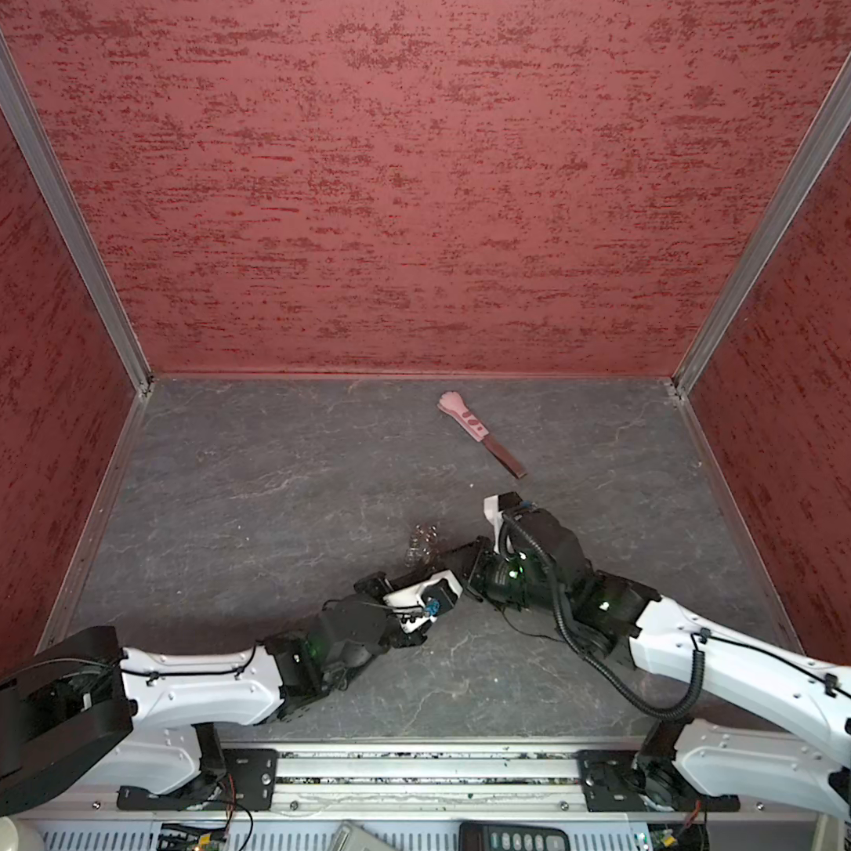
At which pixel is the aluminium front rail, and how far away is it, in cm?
(316, 781), 76.4 cm
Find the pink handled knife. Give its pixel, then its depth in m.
(450, 403), 1.151 m
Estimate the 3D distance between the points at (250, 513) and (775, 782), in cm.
80.6
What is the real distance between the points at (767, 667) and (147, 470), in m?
0.992
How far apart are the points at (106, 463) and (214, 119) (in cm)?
67.8
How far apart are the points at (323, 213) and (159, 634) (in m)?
0.736
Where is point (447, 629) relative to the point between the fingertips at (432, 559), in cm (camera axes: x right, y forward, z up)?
3.2, 10.1, -13.3
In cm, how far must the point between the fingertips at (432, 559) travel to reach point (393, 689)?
21.4
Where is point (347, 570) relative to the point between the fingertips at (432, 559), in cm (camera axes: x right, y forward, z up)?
-12.9, 16.5, -5.7
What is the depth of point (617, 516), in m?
1.025
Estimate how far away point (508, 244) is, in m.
1.015
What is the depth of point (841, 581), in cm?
84.5
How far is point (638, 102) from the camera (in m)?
0.840
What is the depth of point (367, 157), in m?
0.897
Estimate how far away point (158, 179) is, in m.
0.932
